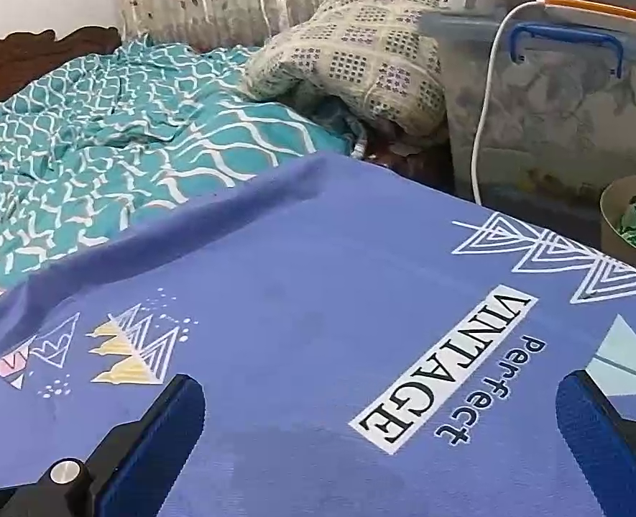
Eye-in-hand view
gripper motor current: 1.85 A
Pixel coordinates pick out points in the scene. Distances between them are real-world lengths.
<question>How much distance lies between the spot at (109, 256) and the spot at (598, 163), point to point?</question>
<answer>Just about 655 mm.</answer>
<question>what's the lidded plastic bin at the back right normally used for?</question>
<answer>It's normally used for storing and carrying household items.</answer>
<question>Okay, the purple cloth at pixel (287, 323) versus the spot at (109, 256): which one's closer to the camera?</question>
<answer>The purple cloth at pixel (287, 323) is in front.</answer>
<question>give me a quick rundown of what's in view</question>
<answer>A bluish-purple cloth with printed triangles and lettering fills the foreground, with two dark blue gripper fingers at the lower edges. Behind it are rumpled teal and white bedding, a patterned beige pillow or cushion, and a translucent storage bin with a blue handle. A white cable hangs down in front of the bin.</answer>
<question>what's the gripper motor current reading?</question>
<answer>1.85 A</answer>
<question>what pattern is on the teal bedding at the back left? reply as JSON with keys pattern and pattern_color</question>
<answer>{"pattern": "wavy lattice lines", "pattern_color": "white"}</answer>
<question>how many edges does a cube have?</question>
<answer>12 edges</answer>
